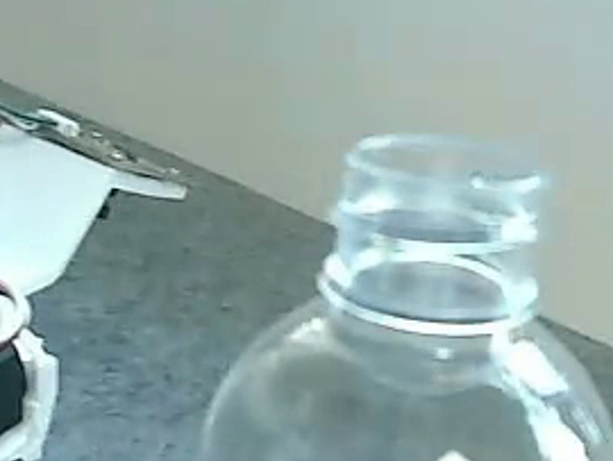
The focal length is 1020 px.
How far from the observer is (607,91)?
0.462 meters

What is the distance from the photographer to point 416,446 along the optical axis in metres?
0.116

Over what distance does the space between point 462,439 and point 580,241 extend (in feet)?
1.268

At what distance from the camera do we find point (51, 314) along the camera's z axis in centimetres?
42.9

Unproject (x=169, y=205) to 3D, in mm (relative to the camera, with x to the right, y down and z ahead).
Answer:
(-72, -13, 553)

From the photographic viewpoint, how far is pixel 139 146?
62.8cm

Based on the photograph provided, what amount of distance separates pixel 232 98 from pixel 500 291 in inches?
18.99

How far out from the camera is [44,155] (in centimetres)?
30.7

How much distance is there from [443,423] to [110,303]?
343 millimetres

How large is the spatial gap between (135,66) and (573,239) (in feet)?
0.937

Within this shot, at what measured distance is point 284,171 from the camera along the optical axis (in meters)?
0.579

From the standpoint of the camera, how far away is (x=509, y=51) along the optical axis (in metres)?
0.487

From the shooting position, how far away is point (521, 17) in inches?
18.86

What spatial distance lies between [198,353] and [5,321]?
171mm

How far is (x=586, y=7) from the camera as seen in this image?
18.12 inches

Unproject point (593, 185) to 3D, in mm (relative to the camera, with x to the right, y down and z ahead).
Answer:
(134, -21, 475)

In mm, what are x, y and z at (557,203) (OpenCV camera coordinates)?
(120, -13, 488)

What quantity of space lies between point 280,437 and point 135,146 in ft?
1.699
